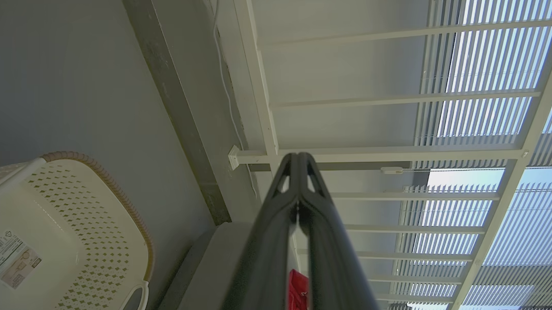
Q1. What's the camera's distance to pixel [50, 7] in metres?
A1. 0.425 m

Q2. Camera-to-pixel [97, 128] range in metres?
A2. 0.517 m

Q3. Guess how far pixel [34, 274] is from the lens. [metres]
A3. 0.403 m

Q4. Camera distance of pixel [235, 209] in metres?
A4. 1.006 m

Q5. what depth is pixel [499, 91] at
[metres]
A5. 0.743 m

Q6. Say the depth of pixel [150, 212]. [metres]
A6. 0.663 m

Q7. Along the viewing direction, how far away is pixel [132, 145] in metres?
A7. 0.609 m

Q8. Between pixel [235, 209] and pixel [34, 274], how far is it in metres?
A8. 0.645 m

